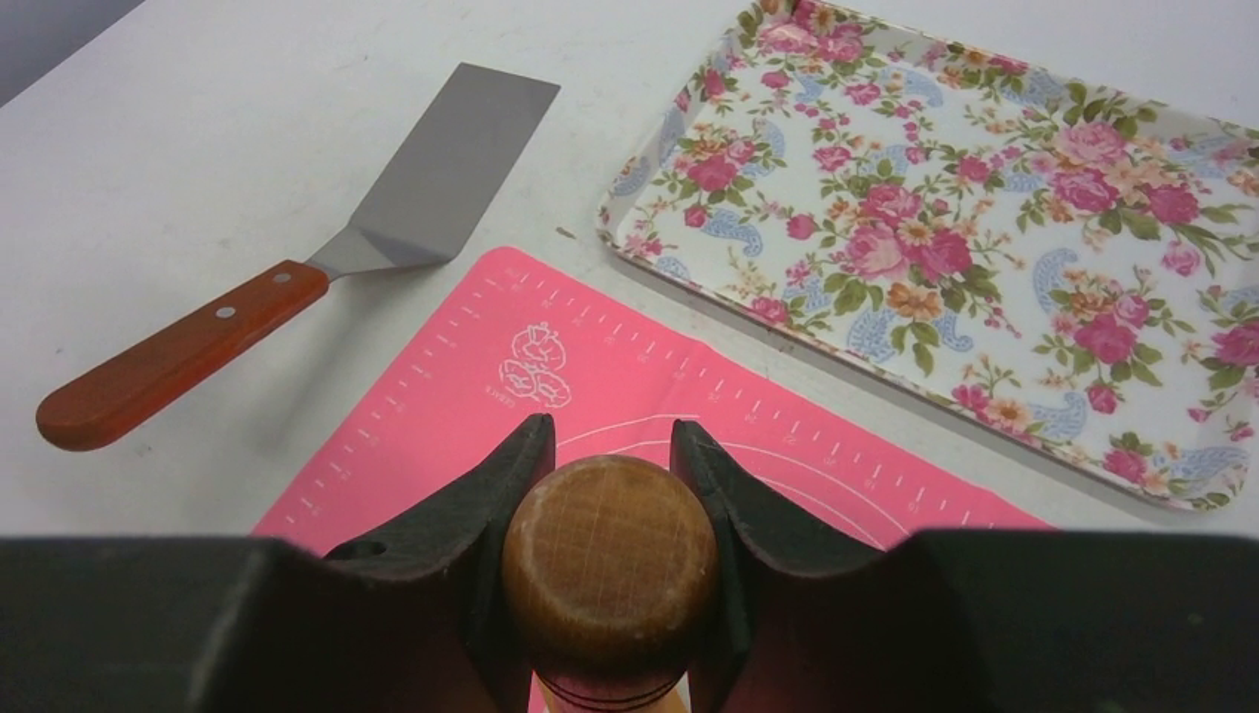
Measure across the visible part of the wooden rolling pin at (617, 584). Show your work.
Physical span ≈ 2.7 cm
Opposite edges: (504, 584), (716, 584)
Span in pixels = 716 - 504 = 212 px
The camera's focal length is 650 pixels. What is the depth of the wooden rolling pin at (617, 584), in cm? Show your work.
Depth = focal length × physical span / span in pixels = 650 × 2.7 / 212 = 8.3 cm
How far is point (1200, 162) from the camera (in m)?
0.327
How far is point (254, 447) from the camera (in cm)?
30.3
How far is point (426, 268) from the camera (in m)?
0.340
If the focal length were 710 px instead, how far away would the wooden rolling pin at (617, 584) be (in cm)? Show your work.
Depth = focal length × physical span / span in pixels = 710 × 2.7 / 212 = 9.0 cm
